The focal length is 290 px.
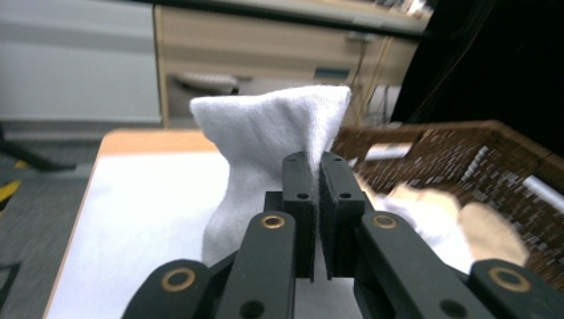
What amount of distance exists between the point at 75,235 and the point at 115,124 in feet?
4.496

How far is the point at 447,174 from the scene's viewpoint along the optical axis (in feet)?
1.605

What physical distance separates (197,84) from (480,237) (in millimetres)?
1910

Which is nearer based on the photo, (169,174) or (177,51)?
(169,174)

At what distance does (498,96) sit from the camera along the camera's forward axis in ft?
4.624

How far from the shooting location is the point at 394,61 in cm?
172.9

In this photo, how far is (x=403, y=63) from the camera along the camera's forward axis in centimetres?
175.4

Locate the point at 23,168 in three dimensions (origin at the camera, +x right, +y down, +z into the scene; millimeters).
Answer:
(-1091, 36, 1206)

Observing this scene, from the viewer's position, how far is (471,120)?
1.546m

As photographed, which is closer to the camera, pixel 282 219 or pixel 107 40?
pixel 282 219

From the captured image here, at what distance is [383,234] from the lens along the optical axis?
0.217 ft

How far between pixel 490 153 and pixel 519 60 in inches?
48.19

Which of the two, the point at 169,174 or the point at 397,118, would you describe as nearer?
the point at 169,174

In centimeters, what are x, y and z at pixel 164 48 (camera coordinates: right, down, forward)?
(-55.7, -52.5, 135.5)

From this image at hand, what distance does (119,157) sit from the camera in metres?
0.421

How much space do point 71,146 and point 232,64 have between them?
0.878m

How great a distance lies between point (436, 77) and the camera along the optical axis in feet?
5.098
